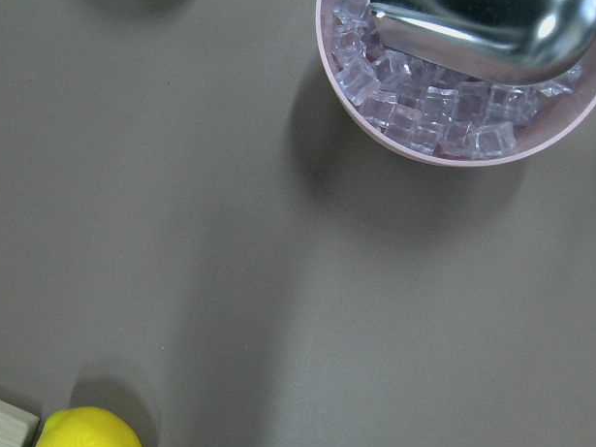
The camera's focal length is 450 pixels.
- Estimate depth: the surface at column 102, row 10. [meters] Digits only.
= 0.404
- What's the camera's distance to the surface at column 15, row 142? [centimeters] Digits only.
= 40.0
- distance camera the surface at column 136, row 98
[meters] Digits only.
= 0.398
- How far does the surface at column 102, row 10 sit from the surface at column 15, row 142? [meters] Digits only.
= 0.142
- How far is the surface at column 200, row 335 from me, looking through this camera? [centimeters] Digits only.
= 38.7
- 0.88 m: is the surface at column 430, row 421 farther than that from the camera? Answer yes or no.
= No
